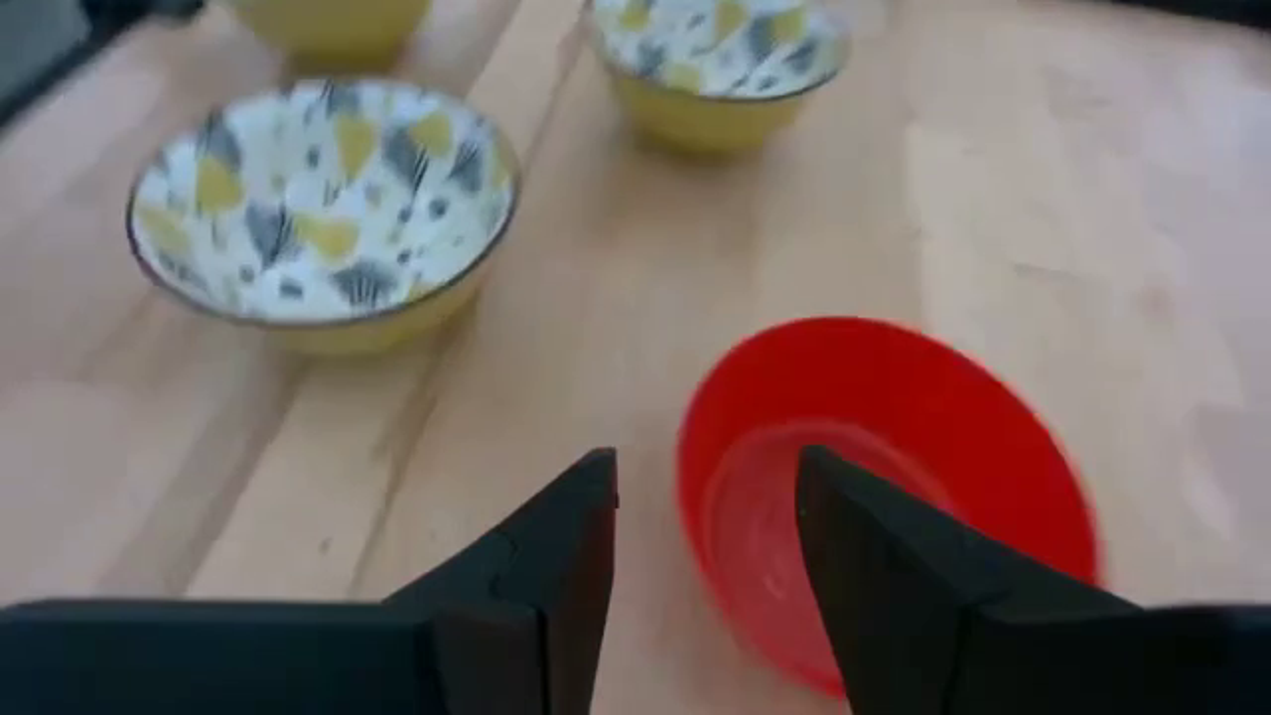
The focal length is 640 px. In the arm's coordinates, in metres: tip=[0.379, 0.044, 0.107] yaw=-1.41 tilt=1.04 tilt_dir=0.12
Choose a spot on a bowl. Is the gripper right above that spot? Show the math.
Bowl: at (924, 408)
Where the gripper would land: (650, 642)
Error right in the picture ≈ 0.092 m
Error up in the picture ≈ 0.070 m
Picture right, in the arm's axes = (cos(yaw), sin(yaw)) = (cos(-1.41), sin(-1.41)) = (0.160, -0.987)
Picture up, in the arm's axes = (-sin(yaw), cos(yaw)) = (0.987, 0.160)
Move = error right × picture right + error up × picture up = 0.092 × (0.160, -0.987) + 0.070 × (0.987, 0.160) = (0.084, -0.080) m
New position = tip + move = (0.379, 0.044) + (0.084, -0.080) = (0.463, -0.036) m
Distance to move = √(0.084² + (-0.080)²) = 0.116 m
Lined up (within 0.02 m)? 0.116 ≥ 0.02, so no
